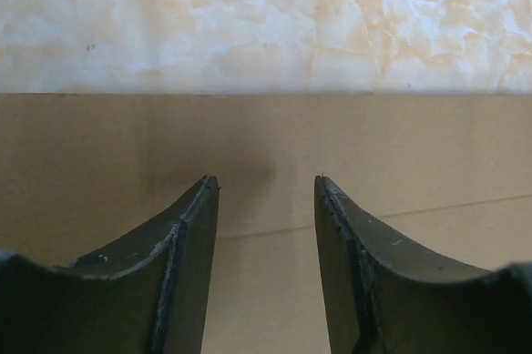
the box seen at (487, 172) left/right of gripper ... Right.
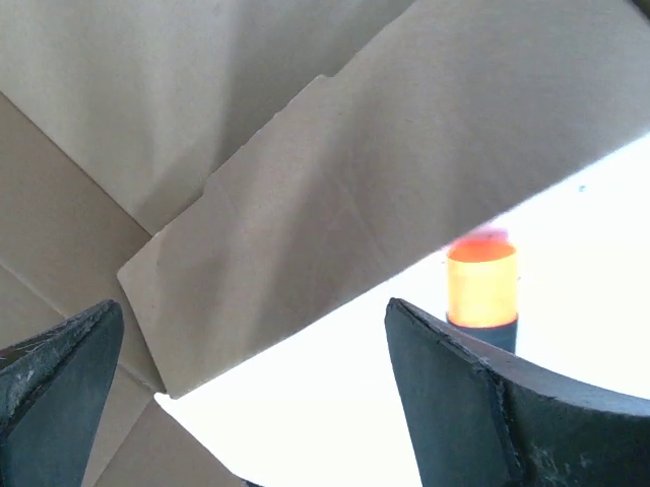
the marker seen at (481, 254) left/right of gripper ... Right.
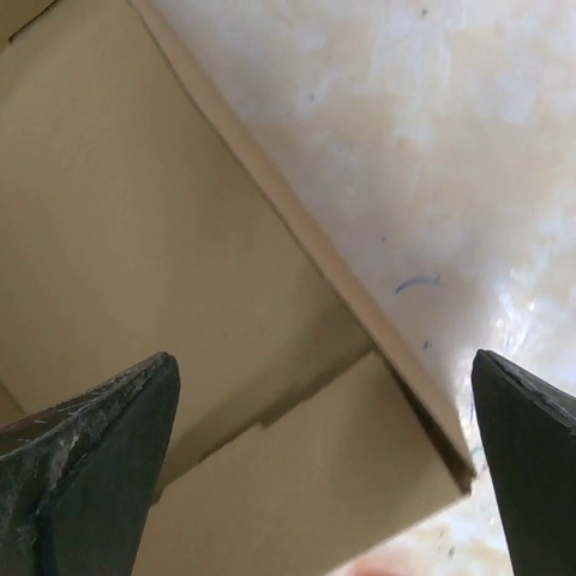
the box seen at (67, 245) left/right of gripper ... Left.
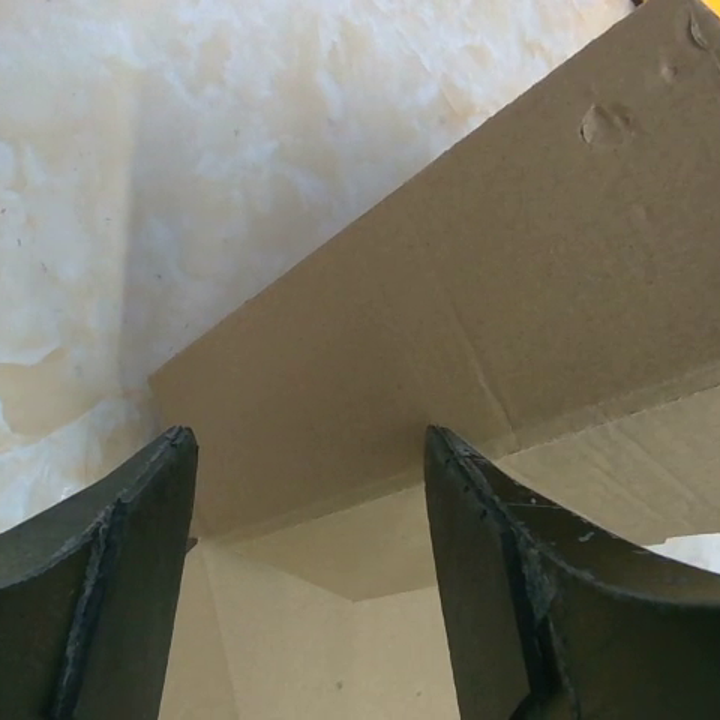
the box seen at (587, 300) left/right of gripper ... Right.
